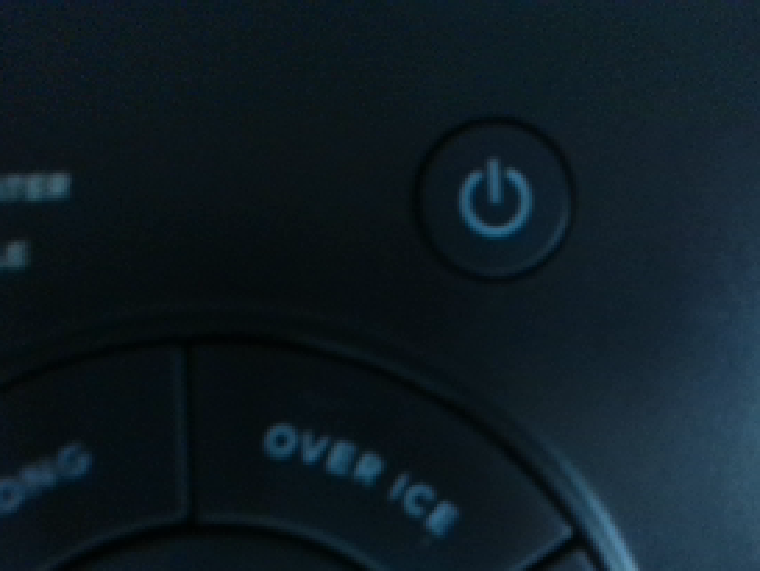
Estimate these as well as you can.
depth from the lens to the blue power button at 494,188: 6.5 centimetres
